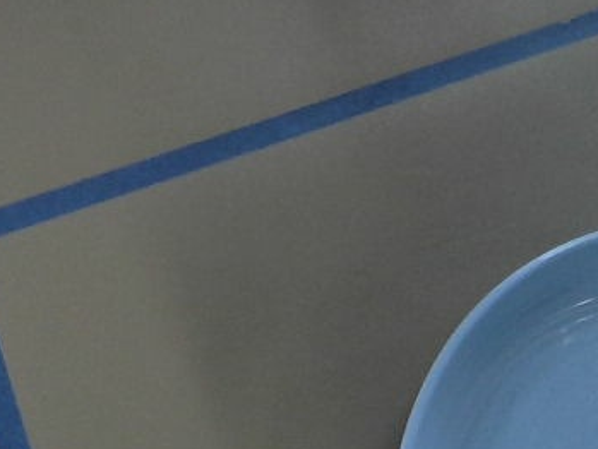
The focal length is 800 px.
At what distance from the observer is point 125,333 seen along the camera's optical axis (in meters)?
0.248

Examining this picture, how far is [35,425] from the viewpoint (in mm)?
234

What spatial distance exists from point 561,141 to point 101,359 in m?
0.177

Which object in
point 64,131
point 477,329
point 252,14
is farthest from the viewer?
point 252,14

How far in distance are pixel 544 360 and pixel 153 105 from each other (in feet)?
0.501

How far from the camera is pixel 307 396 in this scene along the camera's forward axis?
252 millimetres

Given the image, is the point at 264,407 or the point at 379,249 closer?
the point at 264,407

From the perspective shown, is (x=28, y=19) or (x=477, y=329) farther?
(x=28, y=19)

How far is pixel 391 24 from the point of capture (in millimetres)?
301

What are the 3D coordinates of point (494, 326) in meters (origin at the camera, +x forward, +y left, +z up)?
(0.248, -0.058, -0.031)

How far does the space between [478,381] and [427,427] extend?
0.087 ft

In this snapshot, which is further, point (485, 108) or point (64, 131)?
point (485, 108)

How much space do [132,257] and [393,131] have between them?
0.102m

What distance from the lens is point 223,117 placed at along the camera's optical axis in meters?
0.278

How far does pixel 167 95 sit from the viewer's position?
0.910ft

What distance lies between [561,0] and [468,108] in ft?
0.203

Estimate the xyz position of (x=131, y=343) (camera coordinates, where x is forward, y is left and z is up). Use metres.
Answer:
(0.247, 0.053, -0.038)

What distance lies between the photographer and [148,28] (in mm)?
285

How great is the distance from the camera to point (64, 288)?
0.818 feet

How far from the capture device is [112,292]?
25.1cm

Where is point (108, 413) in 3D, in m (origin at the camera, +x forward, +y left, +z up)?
(0.239, 0.058, -0.058)

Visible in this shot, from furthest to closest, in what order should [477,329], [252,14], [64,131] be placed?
[252,14] > [64,131] > [477,329]

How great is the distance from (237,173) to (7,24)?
0.099 m
